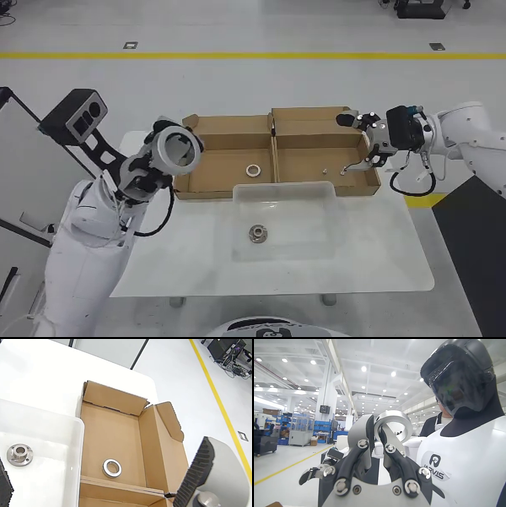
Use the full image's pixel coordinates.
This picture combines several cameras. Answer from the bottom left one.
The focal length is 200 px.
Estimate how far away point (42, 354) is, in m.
0.697
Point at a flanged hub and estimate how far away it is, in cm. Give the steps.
Position in the image: (19, 453)
Endpoints: (19, 444), (19, 466)
Span in pixels = 466 - 444 = 22 px
Real span ~ 5.1 cm
Distance from the camera = focal length * real span / span in pixels = 200 * 5.1 / 22 = 46.4 cm
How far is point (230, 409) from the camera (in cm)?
250.5
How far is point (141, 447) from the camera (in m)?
0.605
